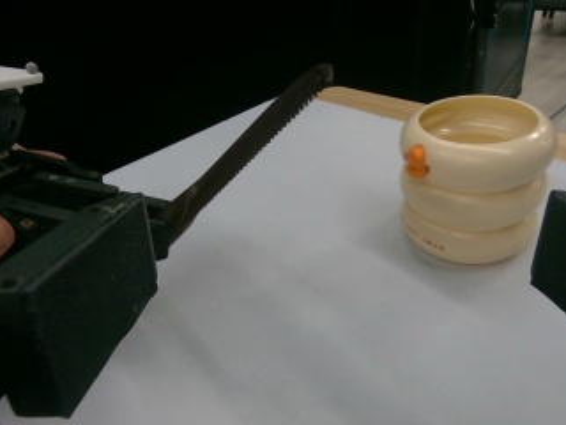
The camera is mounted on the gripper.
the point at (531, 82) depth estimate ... 84.2 in
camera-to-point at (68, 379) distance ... 2.5 in
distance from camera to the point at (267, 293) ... 11.7 in
